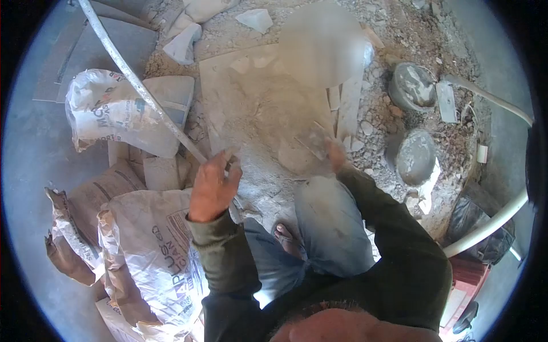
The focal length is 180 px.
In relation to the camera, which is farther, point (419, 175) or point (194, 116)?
point (194, 116)

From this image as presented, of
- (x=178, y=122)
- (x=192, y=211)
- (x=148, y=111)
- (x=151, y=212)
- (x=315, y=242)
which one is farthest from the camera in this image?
(x=178, y=122)

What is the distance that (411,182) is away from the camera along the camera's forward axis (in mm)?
542

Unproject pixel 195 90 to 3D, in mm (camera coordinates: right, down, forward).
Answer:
(-340, -346, 683)

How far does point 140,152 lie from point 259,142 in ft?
1.95

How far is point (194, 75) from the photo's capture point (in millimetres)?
658

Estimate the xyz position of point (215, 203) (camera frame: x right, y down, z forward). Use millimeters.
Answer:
(-81, 53, 245)

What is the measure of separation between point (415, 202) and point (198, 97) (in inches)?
45.06

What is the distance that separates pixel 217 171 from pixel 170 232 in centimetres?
20.8

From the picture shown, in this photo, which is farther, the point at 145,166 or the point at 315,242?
the point at 145,166

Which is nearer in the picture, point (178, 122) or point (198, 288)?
point (198, 288)

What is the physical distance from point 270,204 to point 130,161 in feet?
2.40

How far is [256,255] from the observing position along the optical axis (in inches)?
14.06

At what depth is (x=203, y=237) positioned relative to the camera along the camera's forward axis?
9.39 inches

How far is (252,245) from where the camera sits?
1.205ft

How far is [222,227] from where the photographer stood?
0.25m

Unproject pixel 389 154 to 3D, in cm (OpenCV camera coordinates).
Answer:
(52.0, -5.6, 64.6)

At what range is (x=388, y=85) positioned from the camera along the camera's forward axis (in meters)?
0.62

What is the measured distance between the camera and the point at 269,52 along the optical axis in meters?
0.63

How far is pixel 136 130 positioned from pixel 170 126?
163mm

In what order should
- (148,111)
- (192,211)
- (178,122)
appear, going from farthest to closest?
(178,122)
(148,111)
(192,211)

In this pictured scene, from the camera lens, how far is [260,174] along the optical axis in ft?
2.34

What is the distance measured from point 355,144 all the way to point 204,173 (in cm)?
62.6
